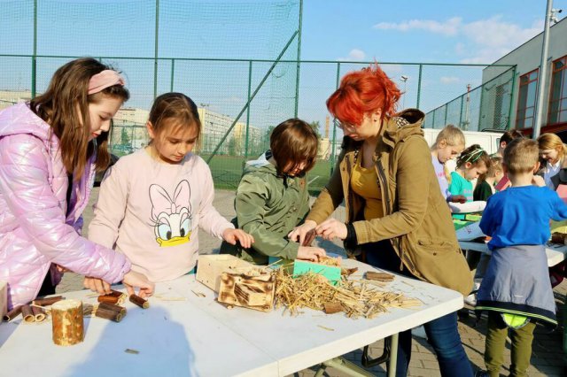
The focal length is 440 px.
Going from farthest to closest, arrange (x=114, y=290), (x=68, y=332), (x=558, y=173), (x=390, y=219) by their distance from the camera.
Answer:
(x=558, y=173), (x=390, y=219), (x=114, y=290), (x=68, y=332)

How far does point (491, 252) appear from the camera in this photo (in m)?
3.30

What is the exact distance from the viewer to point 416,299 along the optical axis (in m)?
1.81

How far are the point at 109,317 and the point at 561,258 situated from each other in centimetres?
336

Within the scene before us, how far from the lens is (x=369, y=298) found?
1.76 m

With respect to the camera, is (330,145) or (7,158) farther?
(330,145)

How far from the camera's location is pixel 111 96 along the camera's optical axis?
1.71m

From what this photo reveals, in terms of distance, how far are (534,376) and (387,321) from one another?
2.39 meters

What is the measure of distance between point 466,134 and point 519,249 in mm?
6096

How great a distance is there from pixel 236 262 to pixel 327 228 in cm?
50

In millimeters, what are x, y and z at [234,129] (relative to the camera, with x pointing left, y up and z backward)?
(1286, 1541, -11422)

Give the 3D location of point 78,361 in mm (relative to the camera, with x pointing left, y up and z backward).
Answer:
(565, -477, -1203)

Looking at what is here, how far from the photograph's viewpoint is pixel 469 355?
354 cm

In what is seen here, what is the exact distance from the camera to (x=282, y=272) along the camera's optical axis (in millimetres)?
1872

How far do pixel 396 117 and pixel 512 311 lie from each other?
1.65 meters

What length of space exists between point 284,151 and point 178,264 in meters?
0.83

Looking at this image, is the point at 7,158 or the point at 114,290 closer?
the point at 7,158

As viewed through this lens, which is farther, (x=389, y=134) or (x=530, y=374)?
(x=530, y=374)

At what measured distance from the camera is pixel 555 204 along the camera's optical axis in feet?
10.2

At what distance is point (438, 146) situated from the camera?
4723mm

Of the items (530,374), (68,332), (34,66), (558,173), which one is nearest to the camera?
(68,332)

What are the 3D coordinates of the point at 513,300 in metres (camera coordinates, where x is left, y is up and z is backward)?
(-1.55, -0.76, -2.94)

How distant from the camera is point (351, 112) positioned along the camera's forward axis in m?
2.10
